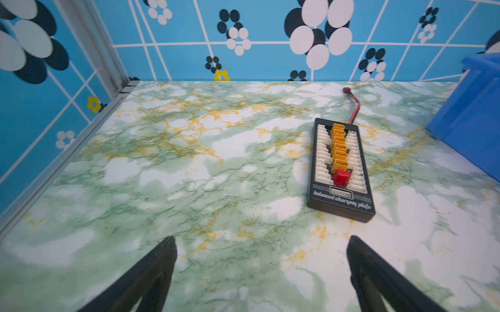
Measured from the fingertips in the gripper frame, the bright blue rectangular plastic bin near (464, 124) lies 305 mm right, 0 mm up and 181 mm forward.
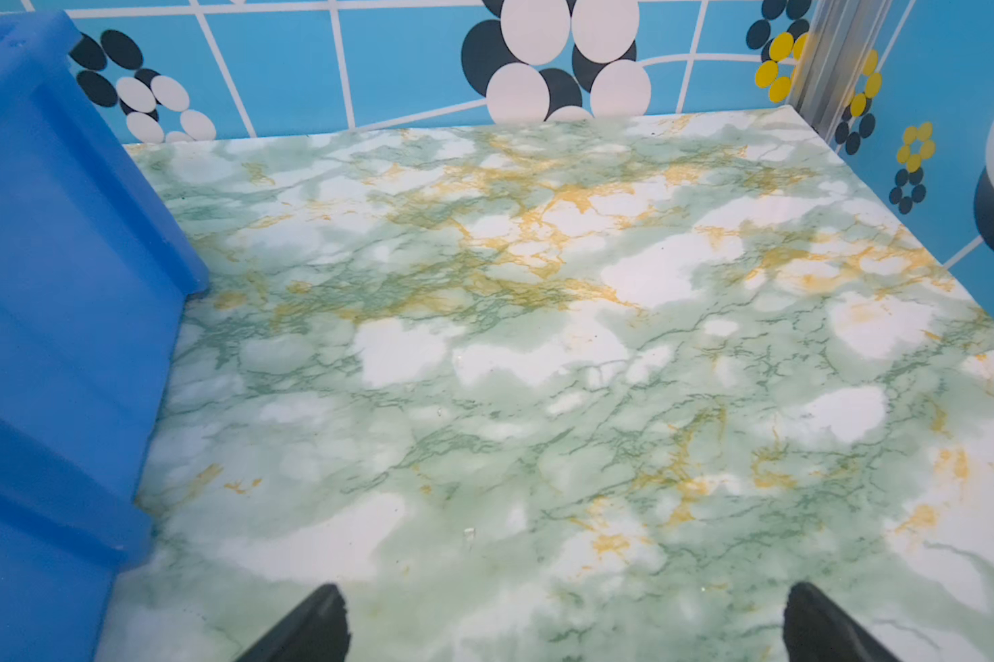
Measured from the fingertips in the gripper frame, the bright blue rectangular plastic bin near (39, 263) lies 175 mm left, 44 mm up and 90 mm forward.
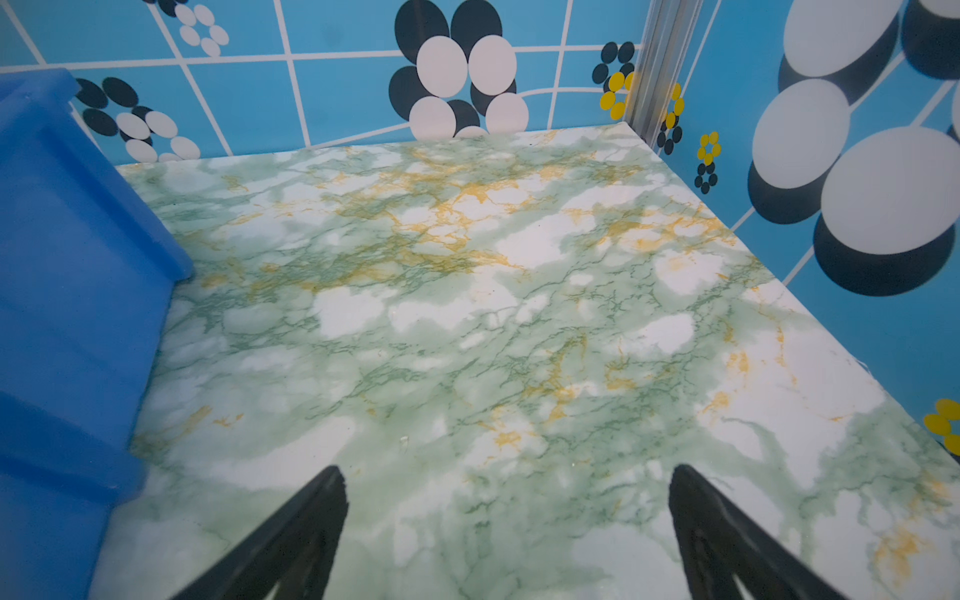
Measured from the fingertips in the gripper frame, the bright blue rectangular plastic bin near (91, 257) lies 203 mm left, 28 mm up and 97 mm forward.
